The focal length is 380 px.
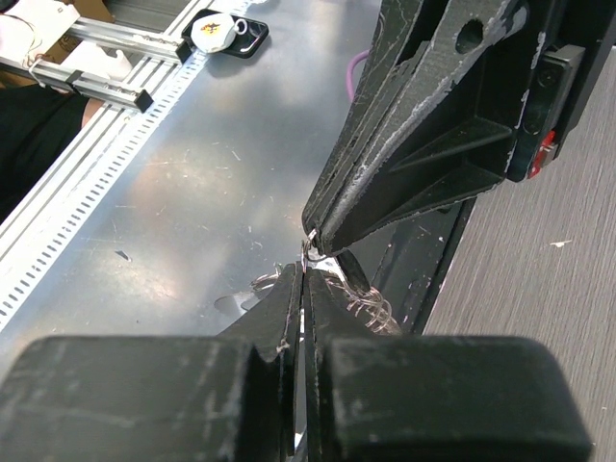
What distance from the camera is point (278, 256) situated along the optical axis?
46.5cm

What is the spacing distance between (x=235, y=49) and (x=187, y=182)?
0.835ft

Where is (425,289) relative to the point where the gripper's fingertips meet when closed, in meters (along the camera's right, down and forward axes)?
(0.133, 0.048, 0.273)

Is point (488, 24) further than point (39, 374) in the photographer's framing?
Yes

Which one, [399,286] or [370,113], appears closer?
[370,113]

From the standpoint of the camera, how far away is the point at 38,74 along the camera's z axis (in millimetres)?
655

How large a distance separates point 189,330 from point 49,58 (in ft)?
1.934

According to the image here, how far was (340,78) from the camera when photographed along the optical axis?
57.5cm

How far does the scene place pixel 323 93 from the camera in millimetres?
567

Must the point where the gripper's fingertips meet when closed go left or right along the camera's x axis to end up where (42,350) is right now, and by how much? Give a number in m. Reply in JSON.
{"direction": "left", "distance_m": 0.021}

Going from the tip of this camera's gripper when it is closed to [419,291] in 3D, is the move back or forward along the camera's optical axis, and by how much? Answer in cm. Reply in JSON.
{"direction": "forward", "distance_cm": 27.3}

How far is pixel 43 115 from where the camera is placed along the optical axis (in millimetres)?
776

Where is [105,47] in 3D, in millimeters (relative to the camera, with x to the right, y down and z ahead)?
(-385, -345, 703)

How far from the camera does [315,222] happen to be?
0.439 ft

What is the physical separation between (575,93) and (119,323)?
1.619ft

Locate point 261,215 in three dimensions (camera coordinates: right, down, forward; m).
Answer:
(-0.063, -0.020, 0.494)

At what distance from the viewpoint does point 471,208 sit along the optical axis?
45.4 cm

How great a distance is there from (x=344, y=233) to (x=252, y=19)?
635 millimetres

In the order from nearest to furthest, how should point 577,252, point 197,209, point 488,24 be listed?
point 488,24
point 577,252
point 197,209

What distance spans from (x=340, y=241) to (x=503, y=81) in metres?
0.078

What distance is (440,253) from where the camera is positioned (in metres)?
0.436

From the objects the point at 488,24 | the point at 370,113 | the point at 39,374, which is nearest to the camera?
the point at 39,374

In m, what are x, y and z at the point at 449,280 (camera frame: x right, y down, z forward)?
(0.157, 0.056, 0.423)

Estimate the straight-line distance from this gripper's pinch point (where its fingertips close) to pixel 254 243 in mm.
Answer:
336

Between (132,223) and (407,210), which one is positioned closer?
(407,210)

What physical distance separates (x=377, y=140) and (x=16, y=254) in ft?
1.977

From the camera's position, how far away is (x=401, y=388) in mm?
32
